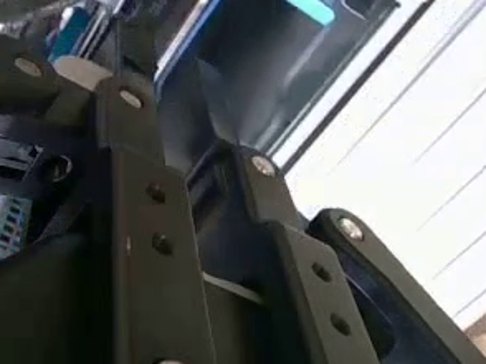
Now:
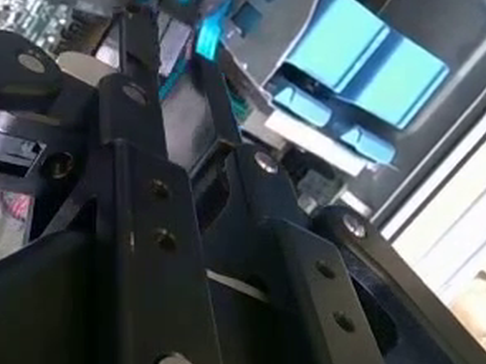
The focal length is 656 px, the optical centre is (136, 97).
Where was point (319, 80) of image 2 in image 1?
hidden
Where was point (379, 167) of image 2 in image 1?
hidden
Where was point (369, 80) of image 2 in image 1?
hidden
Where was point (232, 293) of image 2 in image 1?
on the gripper
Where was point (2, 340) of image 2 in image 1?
on the gripper
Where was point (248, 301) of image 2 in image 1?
on the gripper
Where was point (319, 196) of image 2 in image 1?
hidden
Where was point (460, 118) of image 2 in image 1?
hidden
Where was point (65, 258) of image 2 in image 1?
on the gripper
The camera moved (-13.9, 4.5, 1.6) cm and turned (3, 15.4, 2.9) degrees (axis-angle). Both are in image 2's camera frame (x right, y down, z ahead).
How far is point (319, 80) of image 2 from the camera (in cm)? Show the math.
Same point in image 1: hidden, so can't triangulate
Estimated depth: about 20.4 cm
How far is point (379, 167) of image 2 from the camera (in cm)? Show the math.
Same point in image 1: hidden, so can't triangulate
Estimated depth: about 23.9 cm
